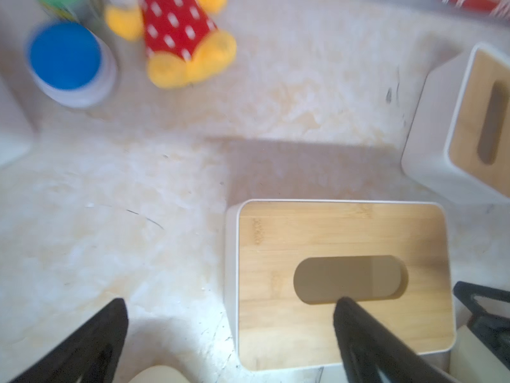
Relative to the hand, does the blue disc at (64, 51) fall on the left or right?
Left
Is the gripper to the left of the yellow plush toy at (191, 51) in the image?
No
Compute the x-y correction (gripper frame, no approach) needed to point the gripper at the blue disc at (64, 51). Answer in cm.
17.9 cm left and 10.8 cm up
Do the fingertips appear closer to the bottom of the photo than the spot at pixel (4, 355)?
No
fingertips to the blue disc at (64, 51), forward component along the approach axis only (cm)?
20.8 cm
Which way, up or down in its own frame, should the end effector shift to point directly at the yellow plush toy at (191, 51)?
Up
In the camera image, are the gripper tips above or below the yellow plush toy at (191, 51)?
Below
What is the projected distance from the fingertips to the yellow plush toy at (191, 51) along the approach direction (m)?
0.206 m
